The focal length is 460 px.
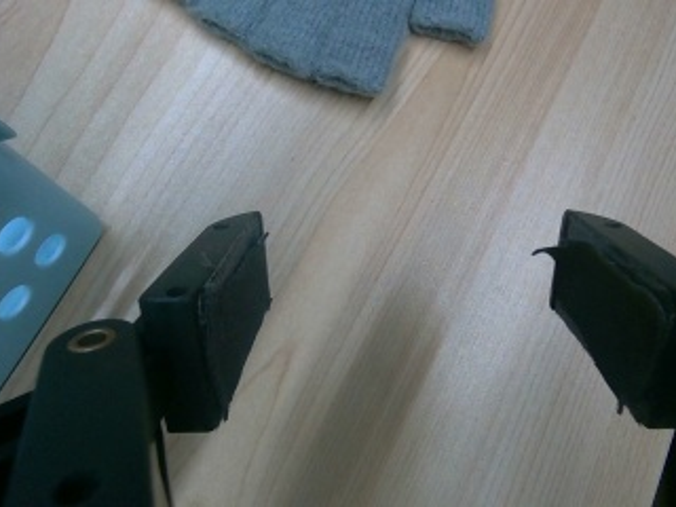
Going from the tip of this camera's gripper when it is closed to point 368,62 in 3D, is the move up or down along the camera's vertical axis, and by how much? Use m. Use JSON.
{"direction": "up", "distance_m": 0.060}

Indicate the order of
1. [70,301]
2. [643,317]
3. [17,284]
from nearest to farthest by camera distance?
[643,317] < [17,284] < [70,301]

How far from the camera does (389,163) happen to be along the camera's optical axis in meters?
0.157

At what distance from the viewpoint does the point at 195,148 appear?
0.155m

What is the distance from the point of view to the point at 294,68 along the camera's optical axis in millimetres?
156

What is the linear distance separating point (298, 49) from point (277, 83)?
13 mm

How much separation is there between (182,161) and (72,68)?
0.049 metres

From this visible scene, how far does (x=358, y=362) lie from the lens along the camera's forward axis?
5.58 inches

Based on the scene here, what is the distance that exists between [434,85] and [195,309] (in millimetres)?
129

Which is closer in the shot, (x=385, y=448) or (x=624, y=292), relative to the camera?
(x=624, y=292)

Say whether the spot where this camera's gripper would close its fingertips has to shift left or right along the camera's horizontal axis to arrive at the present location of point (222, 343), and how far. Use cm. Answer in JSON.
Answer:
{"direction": "left", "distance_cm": 3.4}

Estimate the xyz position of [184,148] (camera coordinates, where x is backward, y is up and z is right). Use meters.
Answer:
(-0.155, 0.034, -0.049)

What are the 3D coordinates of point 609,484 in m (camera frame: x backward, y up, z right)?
(-0.136, -0.073, 0.086)

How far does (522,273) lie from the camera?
15.0 centimetres

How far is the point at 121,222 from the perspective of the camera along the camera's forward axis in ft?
0.487

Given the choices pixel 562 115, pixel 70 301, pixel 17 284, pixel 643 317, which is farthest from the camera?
pixel 562 115

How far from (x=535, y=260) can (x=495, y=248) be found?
0.58 inches

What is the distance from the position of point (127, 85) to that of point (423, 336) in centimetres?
12.8

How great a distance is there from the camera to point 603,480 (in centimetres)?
13.6

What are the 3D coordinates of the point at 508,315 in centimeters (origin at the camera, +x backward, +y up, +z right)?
(-14.7, -2.1, 5.6)

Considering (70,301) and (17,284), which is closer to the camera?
(17,284)

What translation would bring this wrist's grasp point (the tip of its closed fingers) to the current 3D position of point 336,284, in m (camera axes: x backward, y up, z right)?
(-0.040, -0.014, -0.015)

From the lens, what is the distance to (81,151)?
6.04 inches

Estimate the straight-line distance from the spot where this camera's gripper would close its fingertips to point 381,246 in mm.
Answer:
43

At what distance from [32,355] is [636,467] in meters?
0.187

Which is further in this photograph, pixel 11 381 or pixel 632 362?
pixel 11 381

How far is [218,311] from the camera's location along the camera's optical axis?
0.077m
